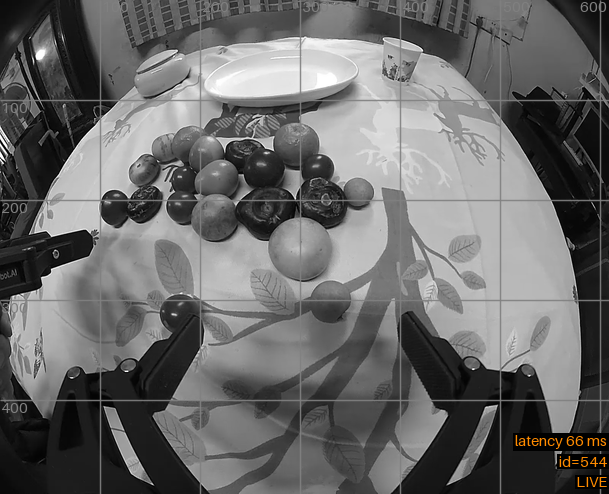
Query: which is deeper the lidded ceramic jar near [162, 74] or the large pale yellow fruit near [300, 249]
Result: The lidded ceramic jar
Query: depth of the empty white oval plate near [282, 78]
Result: About 32.9 centimetres
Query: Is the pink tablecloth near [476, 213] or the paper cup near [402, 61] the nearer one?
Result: The pink tablecloth
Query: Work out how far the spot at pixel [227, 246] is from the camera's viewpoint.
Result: About 19.4 centimetres
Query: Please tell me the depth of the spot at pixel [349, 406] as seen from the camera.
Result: About 13.4 centimetres
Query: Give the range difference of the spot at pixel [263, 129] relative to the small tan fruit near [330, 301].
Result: About 11.4 centimetres
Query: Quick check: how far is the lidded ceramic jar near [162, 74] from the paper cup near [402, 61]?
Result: About 47.5 centimetres
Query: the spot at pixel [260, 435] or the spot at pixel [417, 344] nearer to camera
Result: The spot at pixel [417, 344]
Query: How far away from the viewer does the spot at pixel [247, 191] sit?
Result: About 21.8 centimetres
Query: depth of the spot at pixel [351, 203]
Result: About 19.9 centimetres
